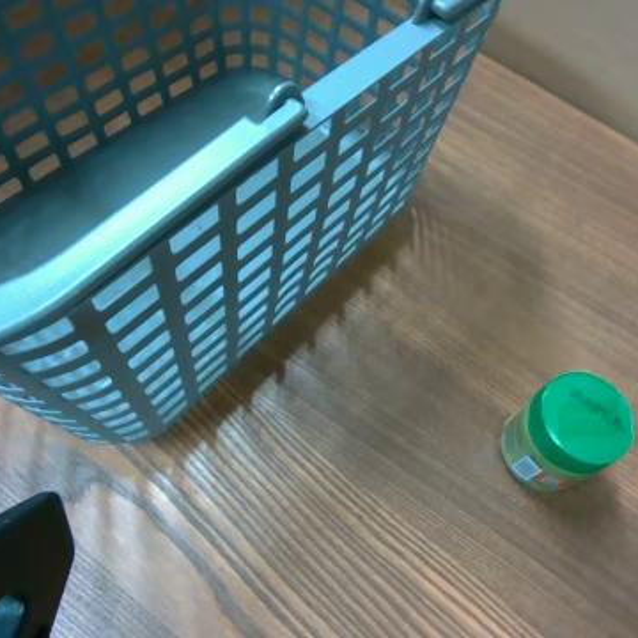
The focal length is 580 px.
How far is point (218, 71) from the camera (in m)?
0.58
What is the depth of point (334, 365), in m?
0.47
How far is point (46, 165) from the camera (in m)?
0.50
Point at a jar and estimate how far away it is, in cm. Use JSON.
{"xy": [569, 433], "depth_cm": 37.5}
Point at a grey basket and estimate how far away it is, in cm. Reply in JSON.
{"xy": [98, 171], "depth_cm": 51.0}
